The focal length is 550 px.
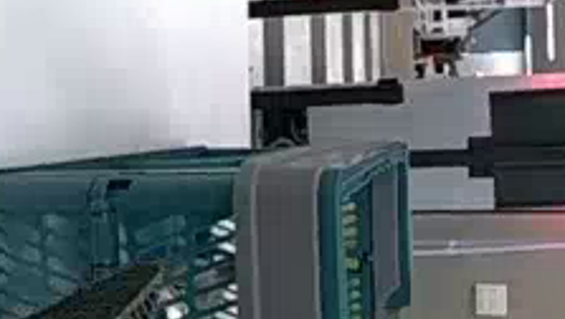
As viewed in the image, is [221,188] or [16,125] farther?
[16,125]

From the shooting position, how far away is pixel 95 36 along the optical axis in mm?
506

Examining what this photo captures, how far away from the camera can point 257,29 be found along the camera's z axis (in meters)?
3.00

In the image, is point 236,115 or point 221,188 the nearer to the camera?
point 221,188

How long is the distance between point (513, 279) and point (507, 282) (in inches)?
0.92

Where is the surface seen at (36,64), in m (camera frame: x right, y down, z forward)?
(-0.182, -0.073, 0.447)

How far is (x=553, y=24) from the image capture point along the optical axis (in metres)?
6.01

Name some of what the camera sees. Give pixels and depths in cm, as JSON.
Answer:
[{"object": "crate", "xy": [279, 292], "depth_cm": 30.2}]

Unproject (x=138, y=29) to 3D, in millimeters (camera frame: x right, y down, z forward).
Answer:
(-139, -129, 564)

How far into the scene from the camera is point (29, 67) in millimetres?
440

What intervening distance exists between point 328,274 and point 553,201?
1.43m

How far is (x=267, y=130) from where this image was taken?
2.61 meters

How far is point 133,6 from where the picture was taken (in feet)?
1.82

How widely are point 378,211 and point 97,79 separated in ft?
0.98

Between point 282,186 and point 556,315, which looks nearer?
point 282,186

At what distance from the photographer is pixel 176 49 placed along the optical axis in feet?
2.06

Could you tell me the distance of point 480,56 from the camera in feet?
21.77

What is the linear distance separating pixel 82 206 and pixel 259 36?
276.7 centimetres
